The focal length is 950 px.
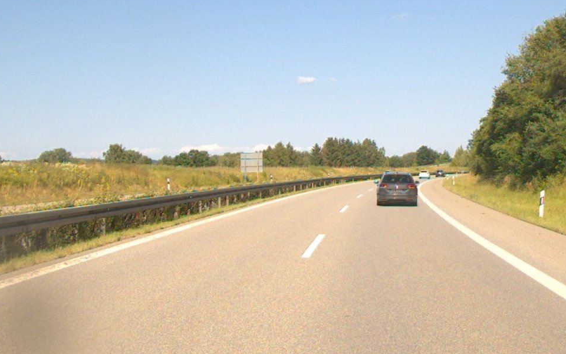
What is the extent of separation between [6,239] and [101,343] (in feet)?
27.3

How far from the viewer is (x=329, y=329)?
9107 mm

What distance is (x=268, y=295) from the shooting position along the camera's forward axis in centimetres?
1153

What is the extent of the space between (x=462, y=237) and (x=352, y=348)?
14099 mm

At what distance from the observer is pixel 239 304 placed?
10777mm

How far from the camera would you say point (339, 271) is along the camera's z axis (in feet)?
47.1

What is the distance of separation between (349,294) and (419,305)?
1230 millimetres

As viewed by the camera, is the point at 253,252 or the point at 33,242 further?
the point at 33,242

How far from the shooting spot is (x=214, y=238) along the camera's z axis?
20874 millimetres

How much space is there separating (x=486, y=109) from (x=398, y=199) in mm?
41737

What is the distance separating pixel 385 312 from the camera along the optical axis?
405 inches

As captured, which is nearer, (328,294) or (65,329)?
(65,329)

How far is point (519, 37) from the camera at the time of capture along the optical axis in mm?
64995

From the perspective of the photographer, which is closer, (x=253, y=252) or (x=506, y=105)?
(x=253, y=252)

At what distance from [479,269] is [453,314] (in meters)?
4.71

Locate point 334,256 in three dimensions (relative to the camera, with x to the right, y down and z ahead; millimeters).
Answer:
(907, 1334, 16703)

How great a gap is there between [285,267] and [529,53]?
55.7m

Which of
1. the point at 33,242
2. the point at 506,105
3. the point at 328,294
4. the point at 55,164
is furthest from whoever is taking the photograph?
the point at 55,164

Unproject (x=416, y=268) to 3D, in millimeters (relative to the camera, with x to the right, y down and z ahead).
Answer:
(2085, 1366, 14766)

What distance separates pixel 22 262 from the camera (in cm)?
1528

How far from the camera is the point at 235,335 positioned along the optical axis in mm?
8757

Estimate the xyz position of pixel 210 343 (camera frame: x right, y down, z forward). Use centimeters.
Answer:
(-63, 139, 849)

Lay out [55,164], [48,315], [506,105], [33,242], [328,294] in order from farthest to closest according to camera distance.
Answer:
[55,164], [506,105], [33,242], [328,294], [48,315]
